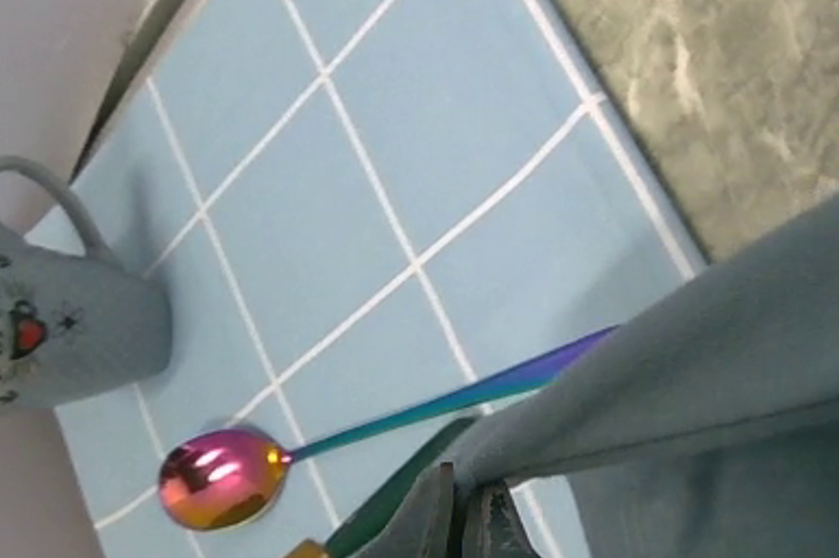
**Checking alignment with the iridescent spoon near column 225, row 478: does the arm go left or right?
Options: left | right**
left

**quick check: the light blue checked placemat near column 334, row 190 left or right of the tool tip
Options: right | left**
left

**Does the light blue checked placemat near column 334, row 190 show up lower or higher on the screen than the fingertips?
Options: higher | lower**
higher

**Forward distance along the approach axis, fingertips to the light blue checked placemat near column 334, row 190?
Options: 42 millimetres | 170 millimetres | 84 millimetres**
170 millimetres

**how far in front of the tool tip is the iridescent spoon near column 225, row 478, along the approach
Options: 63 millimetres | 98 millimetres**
98 millimetres

